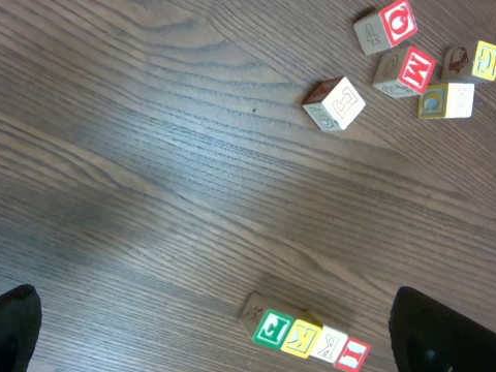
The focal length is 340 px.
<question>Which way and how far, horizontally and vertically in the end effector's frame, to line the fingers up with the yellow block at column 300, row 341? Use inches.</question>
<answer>3.0 right, 6.6 down</answer>
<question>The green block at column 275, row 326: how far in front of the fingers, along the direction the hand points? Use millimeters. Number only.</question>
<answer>124</answer>
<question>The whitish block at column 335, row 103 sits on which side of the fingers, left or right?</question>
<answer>right</answer>
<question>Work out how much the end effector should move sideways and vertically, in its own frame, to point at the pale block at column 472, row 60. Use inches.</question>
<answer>9.2 right, 1.7 up</answer>
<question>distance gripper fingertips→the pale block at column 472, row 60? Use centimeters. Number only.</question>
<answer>34.2</answer>
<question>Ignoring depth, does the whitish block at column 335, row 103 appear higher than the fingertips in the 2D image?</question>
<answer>yes</answer>
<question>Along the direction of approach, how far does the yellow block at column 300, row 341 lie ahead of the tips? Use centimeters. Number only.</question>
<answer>12.5</answer>
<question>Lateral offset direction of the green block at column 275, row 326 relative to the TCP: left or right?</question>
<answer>right</answer>
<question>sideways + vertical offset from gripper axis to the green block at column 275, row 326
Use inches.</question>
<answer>2.1 right, 5.8 down</answer>
